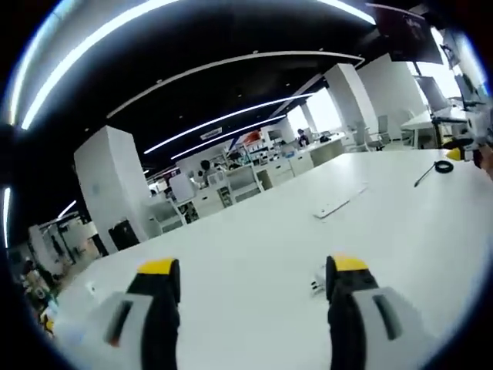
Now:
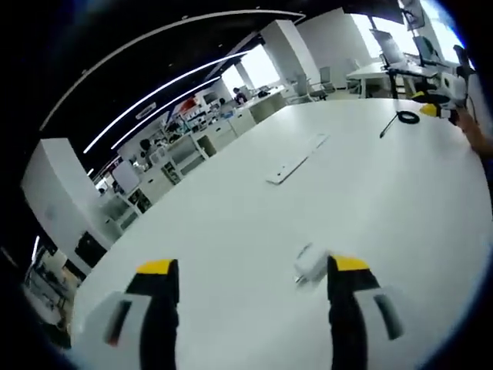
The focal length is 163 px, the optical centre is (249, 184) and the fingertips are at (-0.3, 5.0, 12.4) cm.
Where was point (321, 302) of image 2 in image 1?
[324, 305]
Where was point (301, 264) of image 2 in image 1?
[321, 273]
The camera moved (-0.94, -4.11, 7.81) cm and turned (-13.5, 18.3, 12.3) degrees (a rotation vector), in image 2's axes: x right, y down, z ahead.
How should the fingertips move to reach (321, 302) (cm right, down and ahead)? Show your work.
Match in image 1: (324, 305)
Lens distortion: significant, but it mostly cancels in the depth
Corrected for the turn = (324, 305) rotated by (13.5, -18.3, -12.3) degrees = (278, 236)
Parallax in y = 236 - 302 = -66 px
Pixels from centre = 236 - 184 = 52 px
Depth = (focal length * move down - pixels from centre * move ahead) / parallax = (163 * (-4.11) - 52 * 7.81) / (-66) = (-669.93 - 406.12) / (-66) = -1076.05 / (-66) = 16.3 cm
Right of the camera: about 9.8 cm
Down from the camera: about 16.2 cm
From the fingertips = (right, down, depth) - fingertips = (9.8, 16.2, 16.3) - (-0.3, 5.0, 12.4) = (10.1, 11.2, 3.9) cm
Between the fingers? no
